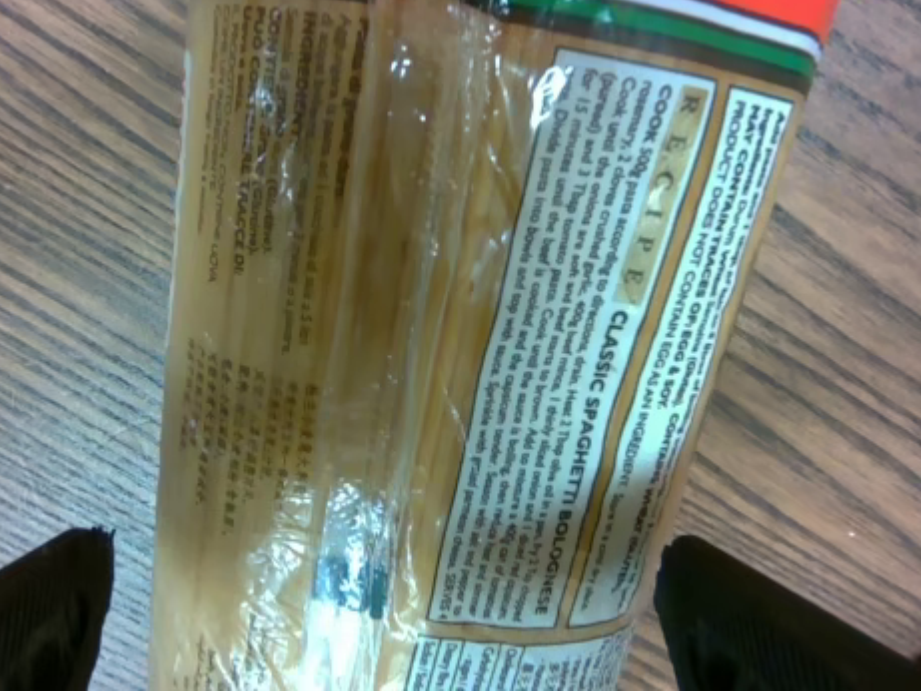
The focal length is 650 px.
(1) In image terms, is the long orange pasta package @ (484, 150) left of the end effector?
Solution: no
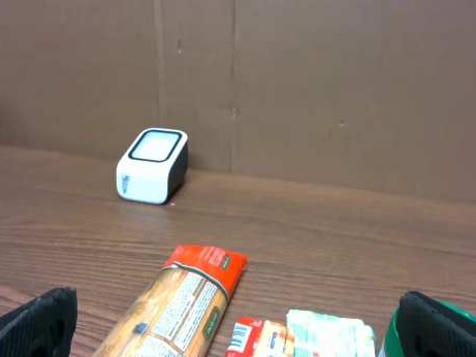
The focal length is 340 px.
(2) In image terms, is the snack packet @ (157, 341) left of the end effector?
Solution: yes
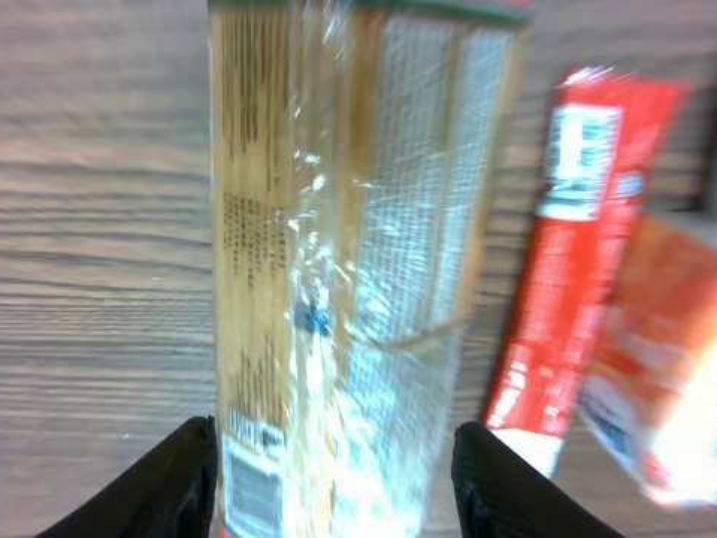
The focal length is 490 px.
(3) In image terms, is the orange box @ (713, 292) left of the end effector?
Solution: no
